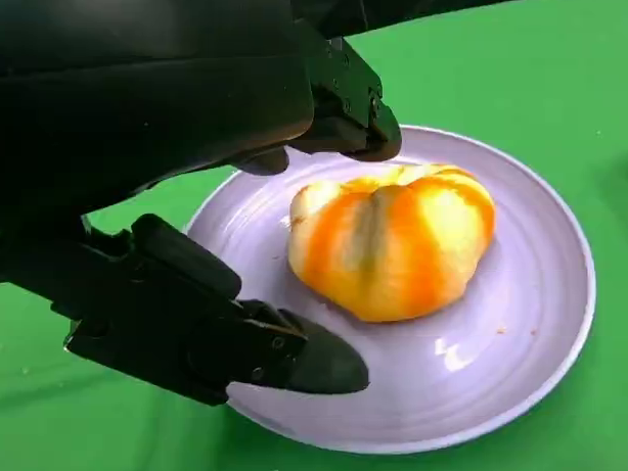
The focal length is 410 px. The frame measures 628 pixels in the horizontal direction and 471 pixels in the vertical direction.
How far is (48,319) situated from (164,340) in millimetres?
180

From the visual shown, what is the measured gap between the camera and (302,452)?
0.157m

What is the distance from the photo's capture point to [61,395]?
0.191m

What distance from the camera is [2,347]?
0.712 feet

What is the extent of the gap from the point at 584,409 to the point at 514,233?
9.1cm

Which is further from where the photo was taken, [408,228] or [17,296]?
[17,296]

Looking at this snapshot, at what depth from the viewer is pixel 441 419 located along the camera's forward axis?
150 millimetres

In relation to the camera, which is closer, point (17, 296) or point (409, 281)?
point (409, 281)

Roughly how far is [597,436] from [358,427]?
0.087 metres

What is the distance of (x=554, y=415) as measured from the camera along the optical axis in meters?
0.149

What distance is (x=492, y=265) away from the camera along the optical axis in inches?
7.90

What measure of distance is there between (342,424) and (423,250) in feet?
0.254

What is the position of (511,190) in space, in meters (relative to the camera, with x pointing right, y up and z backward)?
(0.108, 0.025, -0.217)

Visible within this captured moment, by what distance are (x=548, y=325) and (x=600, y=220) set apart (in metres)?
0.084

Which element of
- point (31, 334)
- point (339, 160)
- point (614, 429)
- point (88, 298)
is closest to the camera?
point (88, 298)

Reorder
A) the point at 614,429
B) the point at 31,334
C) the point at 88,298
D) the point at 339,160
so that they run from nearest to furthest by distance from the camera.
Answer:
the point at 88,298, the point at 614,429, the point at 31,334, the point at 339,160

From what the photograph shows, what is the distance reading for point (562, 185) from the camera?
0.233m

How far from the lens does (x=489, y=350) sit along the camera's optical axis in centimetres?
17.0

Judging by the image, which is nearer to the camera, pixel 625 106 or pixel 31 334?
pixel 31 334

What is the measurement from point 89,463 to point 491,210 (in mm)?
210

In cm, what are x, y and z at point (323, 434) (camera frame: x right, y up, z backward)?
(0.4, -7.3, -14.6)

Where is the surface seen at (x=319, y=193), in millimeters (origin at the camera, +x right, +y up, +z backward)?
(3, 21, -207)

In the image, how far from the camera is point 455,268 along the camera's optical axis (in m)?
0.174
